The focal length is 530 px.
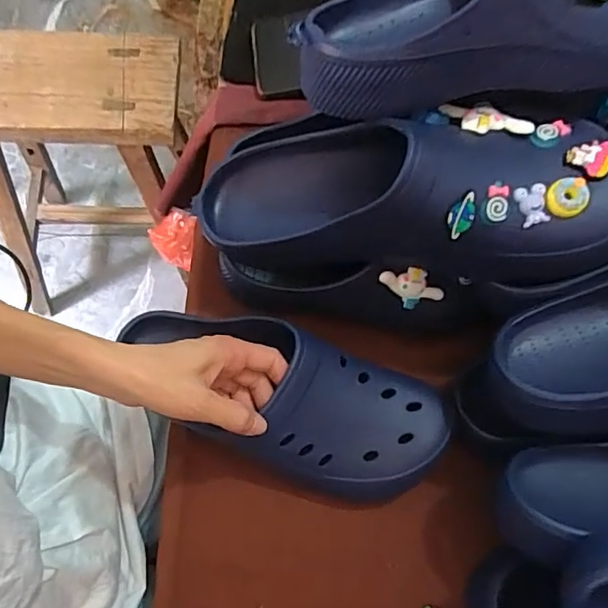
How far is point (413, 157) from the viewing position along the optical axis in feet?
1.171

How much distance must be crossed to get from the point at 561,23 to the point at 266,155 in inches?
8.05

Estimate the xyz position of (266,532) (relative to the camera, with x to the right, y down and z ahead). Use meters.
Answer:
(-0.031, 0.196, 0.430)

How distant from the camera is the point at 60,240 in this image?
4.142 feet

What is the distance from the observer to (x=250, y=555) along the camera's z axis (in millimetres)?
421

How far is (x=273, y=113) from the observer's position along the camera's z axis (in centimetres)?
58.9

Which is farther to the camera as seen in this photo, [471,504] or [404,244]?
[471,504]

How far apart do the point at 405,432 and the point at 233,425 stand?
0.146 metres

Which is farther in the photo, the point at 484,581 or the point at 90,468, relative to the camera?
the point at 90,468

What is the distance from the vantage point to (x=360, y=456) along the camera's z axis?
0.412m

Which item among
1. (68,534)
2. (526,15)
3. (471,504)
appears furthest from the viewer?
(471,504)

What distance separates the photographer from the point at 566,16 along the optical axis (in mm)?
365

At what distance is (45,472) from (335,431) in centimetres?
24.8

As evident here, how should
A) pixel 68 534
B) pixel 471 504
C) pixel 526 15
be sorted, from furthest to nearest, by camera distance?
pixel 471 504 → pixel 68 534 → pixel 526 15

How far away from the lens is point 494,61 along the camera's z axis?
0.370 meters

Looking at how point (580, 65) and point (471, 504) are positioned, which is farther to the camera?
point (471, 504)

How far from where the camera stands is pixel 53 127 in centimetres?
75.3

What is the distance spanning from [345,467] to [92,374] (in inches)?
8.10

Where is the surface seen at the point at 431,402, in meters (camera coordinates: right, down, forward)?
(0.100, 0.082, 0.433)

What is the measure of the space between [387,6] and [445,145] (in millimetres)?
110

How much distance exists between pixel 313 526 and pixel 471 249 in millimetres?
250

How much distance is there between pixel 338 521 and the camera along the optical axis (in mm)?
440

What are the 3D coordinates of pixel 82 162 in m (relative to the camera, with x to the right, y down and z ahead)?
(-0.564, -0.346, 1.376)
